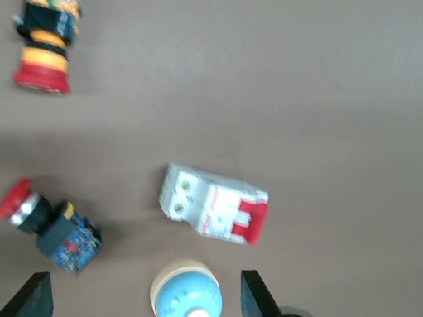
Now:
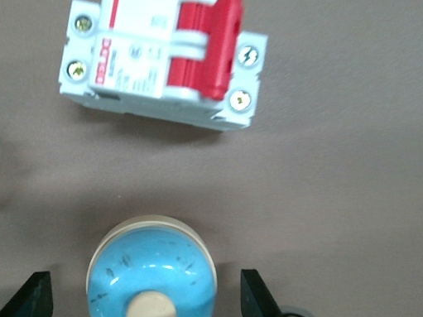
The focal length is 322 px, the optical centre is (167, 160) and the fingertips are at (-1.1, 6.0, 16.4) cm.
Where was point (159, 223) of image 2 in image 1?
[196, 269]
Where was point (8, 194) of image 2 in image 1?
[108, 248]
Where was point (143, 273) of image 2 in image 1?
[193, 299]
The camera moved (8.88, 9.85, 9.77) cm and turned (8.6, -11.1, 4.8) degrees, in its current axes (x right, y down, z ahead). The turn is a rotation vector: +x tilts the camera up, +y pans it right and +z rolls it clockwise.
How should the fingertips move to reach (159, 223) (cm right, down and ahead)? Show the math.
Same point in image 1: (196, 269)
Lens distortion: small
Corrected for the turn = (196, 269) rotated by (-8.6, 11.1, -4.8) degrees = (278, 326)
Parallax in x = 278 − 159 = 119 px
Pixels from centre = 278 − 167 = 111 px
Depth = (focal length × move right − pixels from centre × move ahead) ÷ parallax = (322 × 8.88 − 111 × 9.77) ÷ 119 = (2859.36 − 1084.47) ÷ 119 = 1774.89 ÷ 119 = 14.9 cm
Right of the camera = (x − centre x) × depth ÷ focal length = (159 − 167) × 14.9 ÷ 322 = -0.4 cm
Down from the camera = (y − centre y) × depth ÷ focal length = (223 − 160) × 14.9 ÷ 322 = 2.9 cm
From the fingertips = (right, down, depth) − fingertips = (-0.4, 2.9, 14.9) − (-1.1, 6.0, 16.4) = (0.7, -3.1, -1.5) cm
Would the fingertips close on that exact spot? no
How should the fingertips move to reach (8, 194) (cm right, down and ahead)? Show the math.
Same point in image 1: (108, 248)
Lens distortion: small
Corrected for the turn = (108, 248) rotated by (-8.6, 11.1, -4.8) degrees = (180, 303)
Parallax in x = 180 − 8 = 172 px
Pixels from centre = 180 − 167 = 13 px
Depth = (focal length × move right − pixels from centre × move ahead) ÷ parallax = (322 × 8.88 − 13 × 9.77) ÷ 172 = (2859.36 − 127.01) ÷ 172 = 2732.35 ÷ 172 = 15.9 cm
Right of the camera = (x − centre x) × depth ÷ focal length = (8 − 167) × 15.9 ÷ 322 = -7.9 cm
Down from the camera = (y − centre y) × depth ÷ focal length = (194 − 160) × 15.9 ÷ 322 = 1.7 cm
From the fingertips = (right, down, depth) − fingertips = (-7.9, 1.7, 15.9) − (-1.1, 6.0, 16.4) = (-6.8, -4.3, -0.5) cm
Would the fingertips close on that exact spot? no
